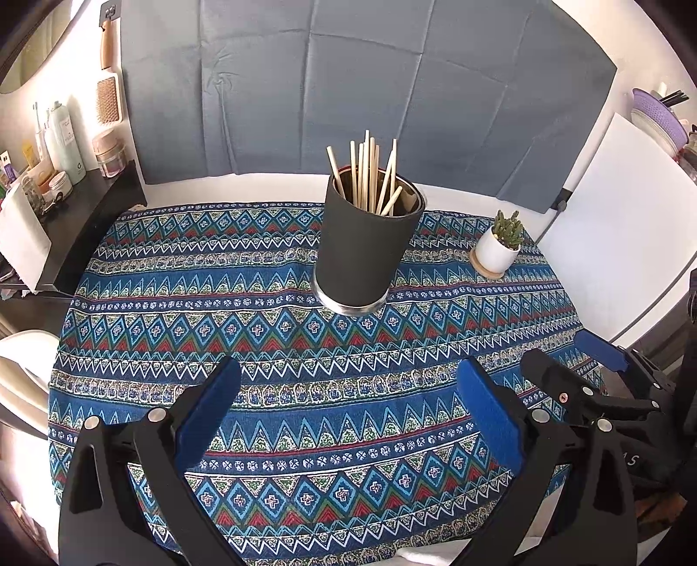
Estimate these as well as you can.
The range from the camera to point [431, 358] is 34.2 centimetres.
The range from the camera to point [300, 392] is 28.7 centimetres.
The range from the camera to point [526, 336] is 39.1 centimetres.
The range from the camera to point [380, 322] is 36.6 centimetres.
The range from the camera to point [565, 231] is 68.4 centimetres.
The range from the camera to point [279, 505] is 20.2 centimetres.
